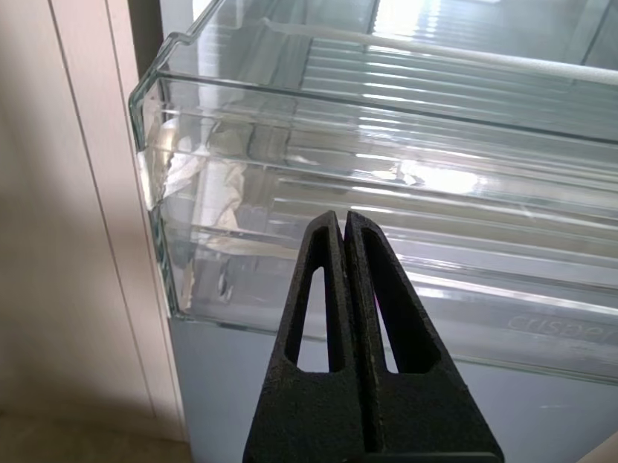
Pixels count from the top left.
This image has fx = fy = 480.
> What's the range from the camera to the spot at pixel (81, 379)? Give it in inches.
About 35.2in
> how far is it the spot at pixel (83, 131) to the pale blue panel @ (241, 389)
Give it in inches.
About 15.7in
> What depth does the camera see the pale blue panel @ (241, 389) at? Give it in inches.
About 26.8in
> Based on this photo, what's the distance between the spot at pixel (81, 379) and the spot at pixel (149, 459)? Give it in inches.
About 9.8in
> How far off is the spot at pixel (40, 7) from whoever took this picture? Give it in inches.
About 16.7in
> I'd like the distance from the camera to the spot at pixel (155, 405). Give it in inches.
About 36.8in
